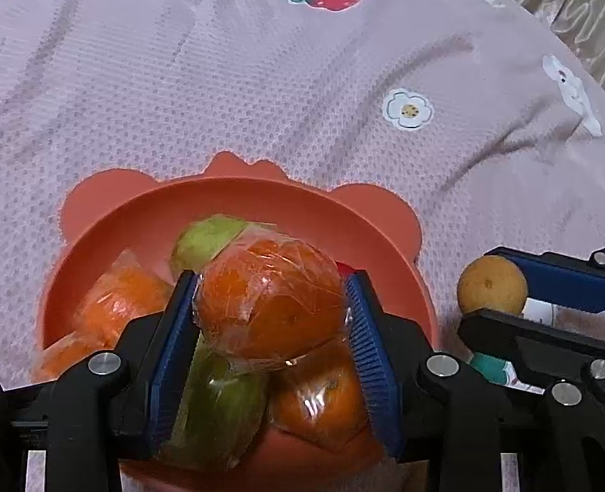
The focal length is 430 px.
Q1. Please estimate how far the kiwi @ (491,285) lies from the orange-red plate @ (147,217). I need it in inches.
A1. 5.4 in

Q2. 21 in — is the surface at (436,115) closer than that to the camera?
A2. yes

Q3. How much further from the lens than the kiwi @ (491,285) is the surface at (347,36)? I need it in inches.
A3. 5.6 in

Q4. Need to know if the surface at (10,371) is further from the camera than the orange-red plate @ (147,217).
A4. no

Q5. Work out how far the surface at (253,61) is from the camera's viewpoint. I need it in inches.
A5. 9.5 in

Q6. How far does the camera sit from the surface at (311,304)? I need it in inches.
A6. 4.2 in

